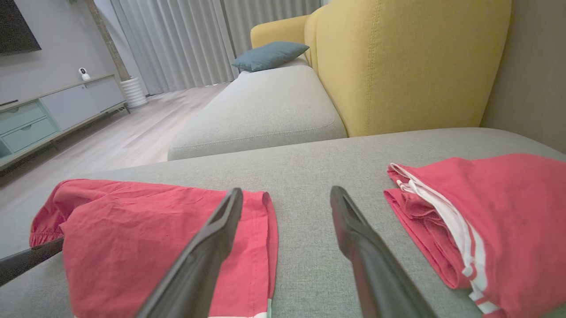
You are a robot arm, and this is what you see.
- Depth to the yellow armchair at (397, 57), please. Give it in cm.
= 44.8
- Camera-wise, the garment at (146, 229) or point (486, 280), which is closer?
= point (486, 280)
- Is point (471, 273) located more distant from the camera compared to point (178, 81)?
= no
- Tell me how far it is between point (169, 64) and the garment at (146, 229). Give it in cm.
= 422.4
- So how far away from us is point (169, 64) in this picture (cm)?
= 353.5
